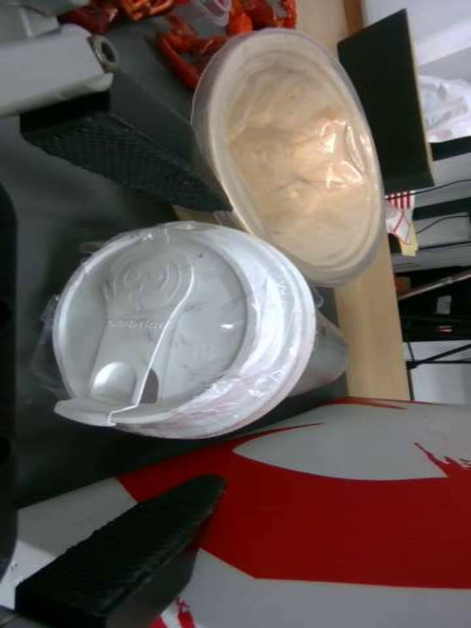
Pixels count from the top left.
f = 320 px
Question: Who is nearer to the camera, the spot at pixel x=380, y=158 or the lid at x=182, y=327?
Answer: Of the spot at pixel x=380, y=158 and the lid at x=182, y=327, the camera is closer to the lid at x=182, y=327.

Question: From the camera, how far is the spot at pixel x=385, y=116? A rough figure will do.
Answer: From the lens, the spot at pixel x=385, y=116 is about 19 inches away.

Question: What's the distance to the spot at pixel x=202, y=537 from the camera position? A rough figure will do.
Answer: The distance between the lens and the spot at pixel x=202, y=537 is 4 inches.

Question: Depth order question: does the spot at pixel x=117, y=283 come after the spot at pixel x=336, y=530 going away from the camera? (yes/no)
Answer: yes

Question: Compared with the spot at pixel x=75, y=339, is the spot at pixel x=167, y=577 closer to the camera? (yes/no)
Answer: yes

